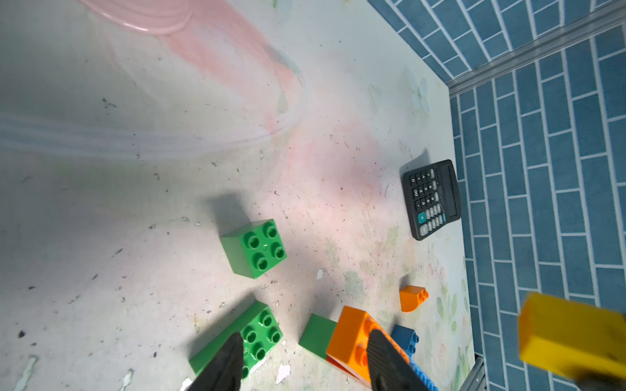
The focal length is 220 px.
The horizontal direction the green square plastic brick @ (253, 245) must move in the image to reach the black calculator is right.
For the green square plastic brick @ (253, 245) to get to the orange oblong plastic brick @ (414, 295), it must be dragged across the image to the right.
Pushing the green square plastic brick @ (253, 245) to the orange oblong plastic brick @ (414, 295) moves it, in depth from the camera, farther
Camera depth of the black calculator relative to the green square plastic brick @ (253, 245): farther.
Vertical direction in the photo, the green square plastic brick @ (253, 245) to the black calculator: up.
